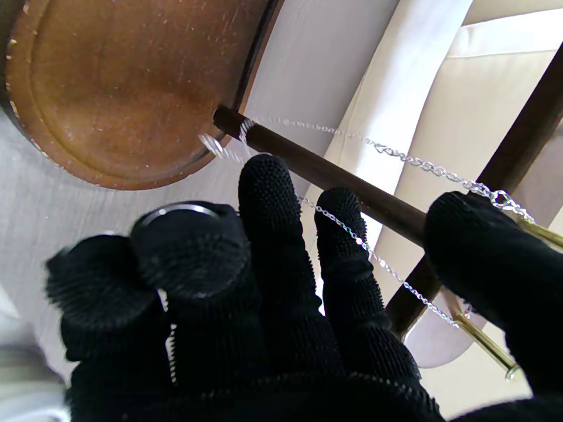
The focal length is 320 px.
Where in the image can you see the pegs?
(560, 240)

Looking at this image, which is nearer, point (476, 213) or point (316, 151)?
point (476, 213)

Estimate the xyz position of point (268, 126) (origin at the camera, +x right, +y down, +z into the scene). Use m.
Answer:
(-0.011, -0.073, 0.275)

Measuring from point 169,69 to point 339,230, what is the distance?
0.121m

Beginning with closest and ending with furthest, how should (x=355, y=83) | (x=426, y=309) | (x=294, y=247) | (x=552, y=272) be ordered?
(x=552, y=272) → (x=294, y=247) → (x=426, y=309) → (x=355, y=83)

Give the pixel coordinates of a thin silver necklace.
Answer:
(426, 167)

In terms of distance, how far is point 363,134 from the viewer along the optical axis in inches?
15.01

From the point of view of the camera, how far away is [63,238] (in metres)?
0.171

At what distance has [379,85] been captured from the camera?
14.24 inches

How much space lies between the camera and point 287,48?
240mm

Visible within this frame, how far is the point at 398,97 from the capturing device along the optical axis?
1.151 feet

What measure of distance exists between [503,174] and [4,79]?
7.20 inches

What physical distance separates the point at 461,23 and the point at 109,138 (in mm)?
330

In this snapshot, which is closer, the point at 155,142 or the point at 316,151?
the point at 155,142

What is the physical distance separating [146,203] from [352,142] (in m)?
0.263

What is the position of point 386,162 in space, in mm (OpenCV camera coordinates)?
(125, -58, 384)

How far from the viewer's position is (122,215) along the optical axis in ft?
0.639

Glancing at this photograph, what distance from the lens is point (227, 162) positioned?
0.829 ft

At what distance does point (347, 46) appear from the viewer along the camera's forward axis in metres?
0.309
